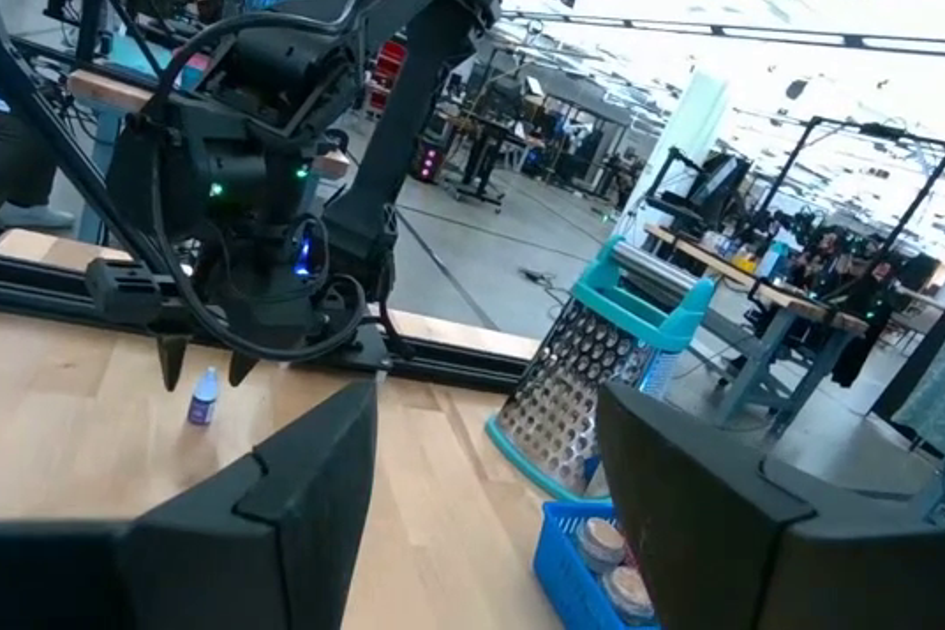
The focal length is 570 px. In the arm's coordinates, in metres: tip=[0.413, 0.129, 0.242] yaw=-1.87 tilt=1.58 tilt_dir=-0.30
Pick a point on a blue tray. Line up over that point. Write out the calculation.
Blue tray: pixel (587, 558)
Going straight down, the gripper lands: below the picture
Offset right in the picture ≈ 0.176 m
Offset up in the picture ≈ 0.233 m
Picture right, in the arm's axes = (cos(yaw), sin(yaw)) = (cos(-1.87), sin(-1.87)) = (-0.295, -0.956)
Picture up, in the arm's axes = (-sin(yaw), cos(yaw)) = (0.956, -0.295)
Move = offset right × picture right + offset up × picture up = 0.176 × (-0.295, -0.956) + 0.233 × (0.956, -0.295) = (0.171, -0.237) m
Target = tip + move = (0.413, 0.129) + (0.171, -0.237) = (0.584, -0.108) m
Length of the move = √(0.171² + (-0.237)²) = 0.292 m
Already lined up (within 0.02 m)? 0.292 ≥ 0.02, so no
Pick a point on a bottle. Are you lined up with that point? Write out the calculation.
Bottle: pixel (205, 399)
Going straight down, the gripper lands: below the picture
Offset right in the picture ≈ -0.133 m
Offset up in the picture ≈ 0.310 m
Picture right, in the arm's axes = (cos(yaw), sin(yaw)) = (cos(-1.87), sin(-1.87)) = (-0.295, -0.956)
Picture up, in the arm's axes = (-sin(yaw), cos(yaw)) = (0.956, -0.295)
Move = offset right × picture right + offset up × picture up = -0.133 × (-0.295, -0.956) + 0.310 × (0.956, -0.295) = (0.336, 0.036) m
Target = tip + move = (0.413, 0.129) + (0.336, 0.036) = (0.749, 0.165) m
Length of the move = √(0.336² + 0.036²) = 0.338 m
Lined up (within 0.02 m)? 0.338 ≥ 0.02, so no
